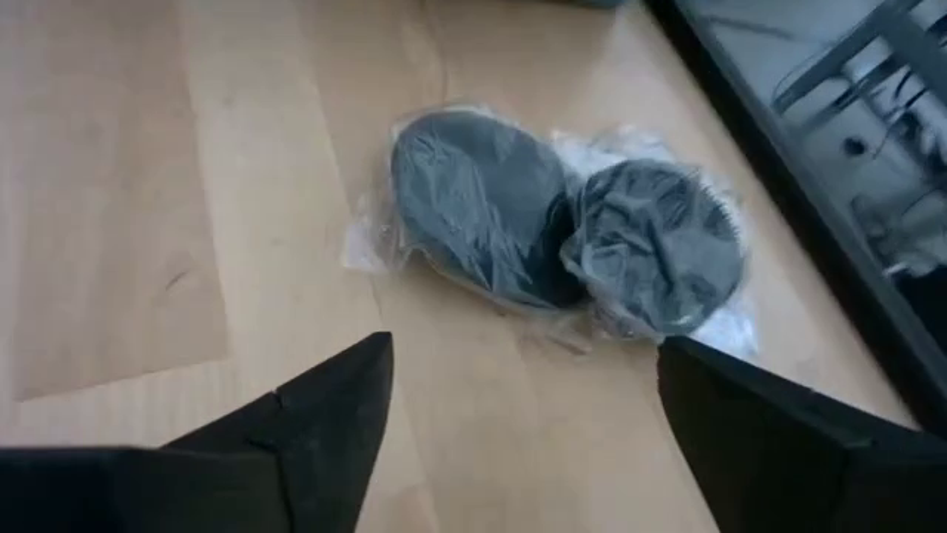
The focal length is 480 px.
Fingertips: closer than 20 cm to the dark grey round puff located at (478, 176)?
Options: Yes | No
Yes
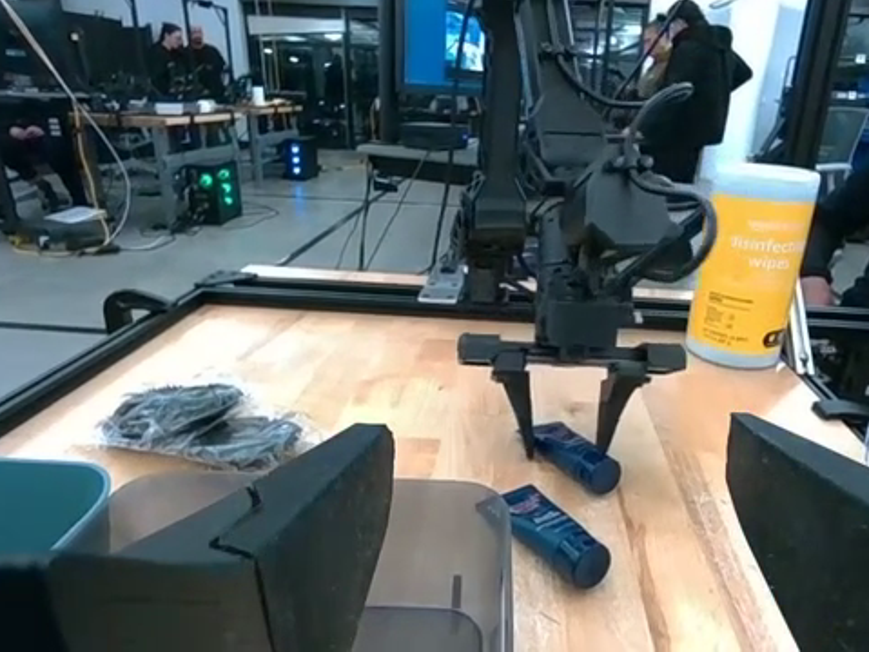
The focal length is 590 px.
Fingertips: closer than 20 cm to the teal bin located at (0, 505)?
Options: No | Yes
No
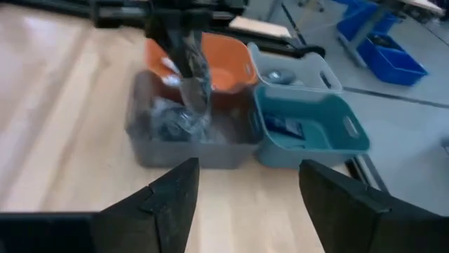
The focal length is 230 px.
Fingertips: closer than 20 cm to the orange bin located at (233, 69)?
Options: No | Yes
No
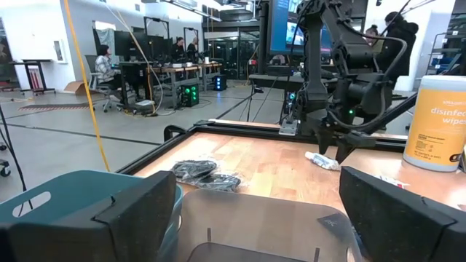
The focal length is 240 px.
Fingertips: closer than 78 cm to the teal bin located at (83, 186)?
Options: No | Yes
Yes
